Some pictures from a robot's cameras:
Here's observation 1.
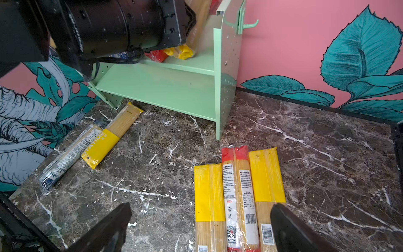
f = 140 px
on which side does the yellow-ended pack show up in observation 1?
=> Left.
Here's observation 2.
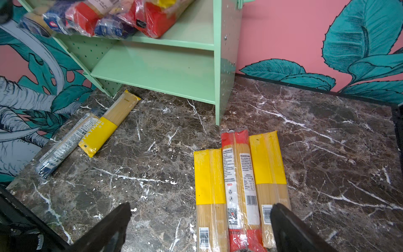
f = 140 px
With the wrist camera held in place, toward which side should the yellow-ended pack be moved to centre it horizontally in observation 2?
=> Right.
